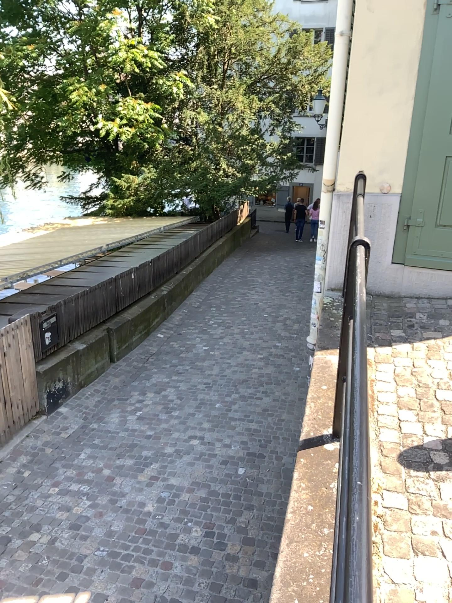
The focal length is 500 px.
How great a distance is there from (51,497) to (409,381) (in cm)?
335

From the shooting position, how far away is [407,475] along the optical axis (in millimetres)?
2107

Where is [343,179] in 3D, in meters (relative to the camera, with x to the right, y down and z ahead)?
(0.88, -0.91, 3.81)

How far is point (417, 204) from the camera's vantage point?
12.0 feet

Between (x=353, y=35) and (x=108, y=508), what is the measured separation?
4171mm

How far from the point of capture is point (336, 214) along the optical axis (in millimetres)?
4000

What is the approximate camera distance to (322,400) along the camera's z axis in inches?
96.2

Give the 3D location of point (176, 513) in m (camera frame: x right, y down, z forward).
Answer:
(-0.43, 1.81, 4.27)

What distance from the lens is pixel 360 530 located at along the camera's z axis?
679 mm

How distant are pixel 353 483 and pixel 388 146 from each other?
129 inches

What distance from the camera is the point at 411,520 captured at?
190cm

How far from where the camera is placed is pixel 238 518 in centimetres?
420

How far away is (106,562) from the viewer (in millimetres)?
3725

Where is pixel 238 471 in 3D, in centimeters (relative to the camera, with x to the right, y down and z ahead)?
(10, 164, 484)

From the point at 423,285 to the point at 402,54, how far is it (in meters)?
1.62

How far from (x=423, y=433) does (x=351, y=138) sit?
2246mm

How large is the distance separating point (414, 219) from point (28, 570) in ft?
12.5

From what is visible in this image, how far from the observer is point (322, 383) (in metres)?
2.51
